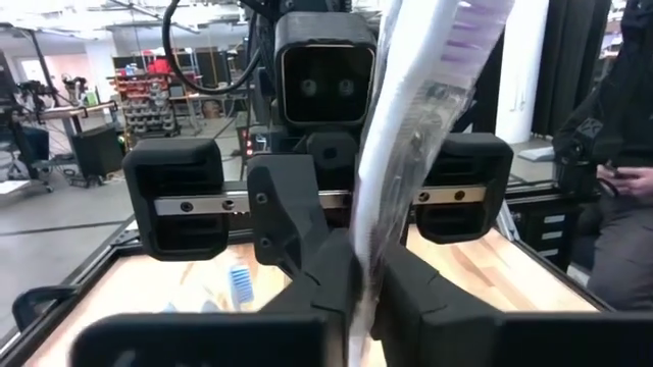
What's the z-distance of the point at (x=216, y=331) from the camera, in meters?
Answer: 0.036 m
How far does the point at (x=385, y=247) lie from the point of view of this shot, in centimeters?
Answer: 9.0 cm
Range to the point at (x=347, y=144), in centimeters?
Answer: 18.6 cm
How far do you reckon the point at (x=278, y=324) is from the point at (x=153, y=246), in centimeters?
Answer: 16.8 cm
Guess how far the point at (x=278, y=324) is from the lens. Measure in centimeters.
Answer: 3.5 cm
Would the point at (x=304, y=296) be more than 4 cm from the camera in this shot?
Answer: Yes
